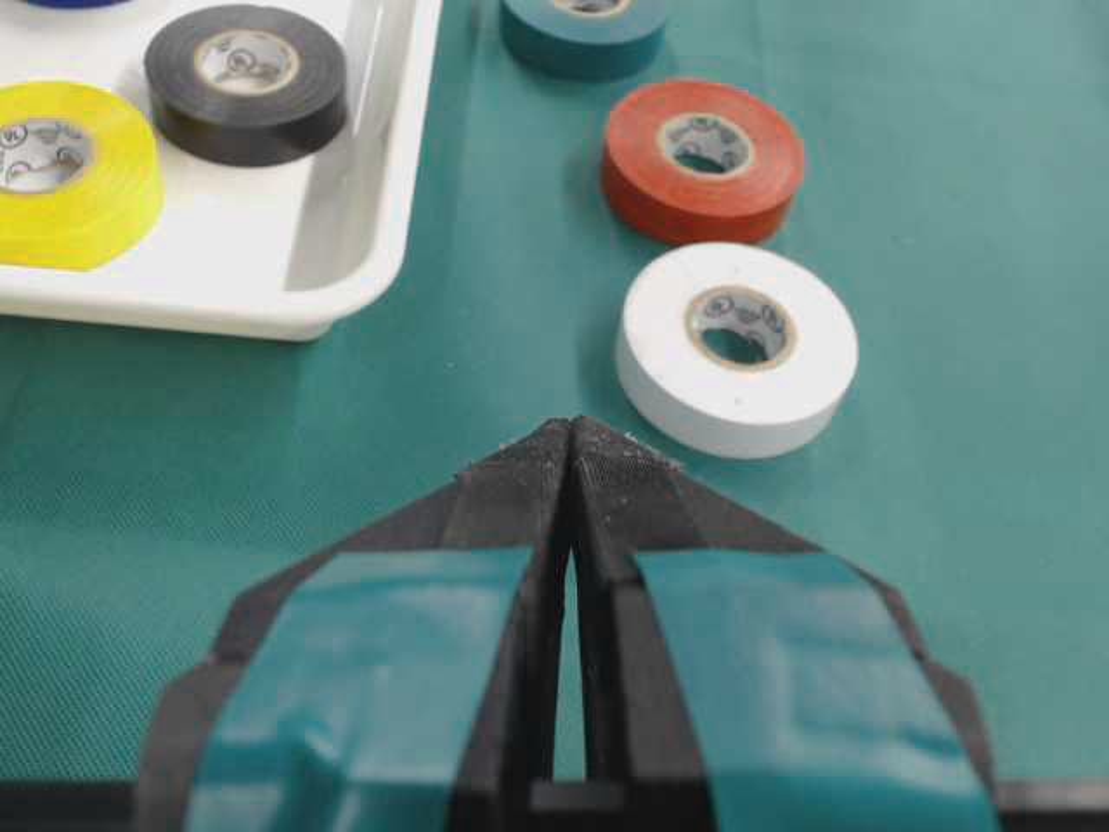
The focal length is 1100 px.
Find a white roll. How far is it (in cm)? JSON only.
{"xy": [659, 356], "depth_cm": 26.5}
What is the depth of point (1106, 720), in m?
0.240
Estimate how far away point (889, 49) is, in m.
0.402
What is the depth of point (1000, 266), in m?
0.333
